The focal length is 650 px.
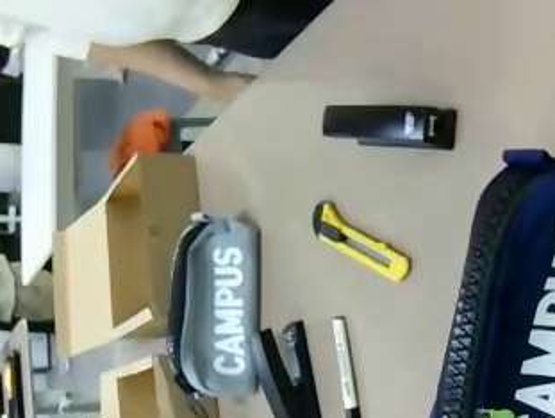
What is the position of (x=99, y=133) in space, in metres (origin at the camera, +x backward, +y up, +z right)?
(-4.472, 0.552, -1.259)

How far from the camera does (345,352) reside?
1.971ft

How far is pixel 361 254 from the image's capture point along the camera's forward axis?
0.586 metres

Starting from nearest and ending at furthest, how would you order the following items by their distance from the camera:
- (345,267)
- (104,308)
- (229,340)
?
(345,267) < (229,340) < (104,308)

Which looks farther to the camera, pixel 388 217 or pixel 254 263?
pixel 254 263

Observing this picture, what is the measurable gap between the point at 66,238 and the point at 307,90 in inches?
25.26

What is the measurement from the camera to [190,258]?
0.759 metres

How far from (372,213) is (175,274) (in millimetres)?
278

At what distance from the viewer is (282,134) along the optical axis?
0.730 meters

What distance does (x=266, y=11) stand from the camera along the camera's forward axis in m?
0.775

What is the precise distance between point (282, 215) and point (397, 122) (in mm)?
248

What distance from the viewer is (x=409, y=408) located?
0.524 meters

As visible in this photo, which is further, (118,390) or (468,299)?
(118,390)

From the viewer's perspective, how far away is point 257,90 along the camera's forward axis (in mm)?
786

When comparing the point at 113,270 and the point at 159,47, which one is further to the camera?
the point at 113,270

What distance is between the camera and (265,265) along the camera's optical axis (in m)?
0.753

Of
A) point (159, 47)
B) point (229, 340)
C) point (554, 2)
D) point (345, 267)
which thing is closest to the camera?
point (554, 2)

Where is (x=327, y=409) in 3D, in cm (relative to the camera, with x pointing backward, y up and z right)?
(-62.8, -20.0, 5.1)

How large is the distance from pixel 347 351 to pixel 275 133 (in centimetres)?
27.3

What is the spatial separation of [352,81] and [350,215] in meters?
0.131

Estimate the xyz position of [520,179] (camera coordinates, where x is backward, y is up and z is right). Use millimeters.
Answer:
(-357, 19, 140)

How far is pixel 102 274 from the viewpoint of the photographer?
103.7 cm

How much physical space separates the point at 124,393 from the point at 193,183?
0.348 m
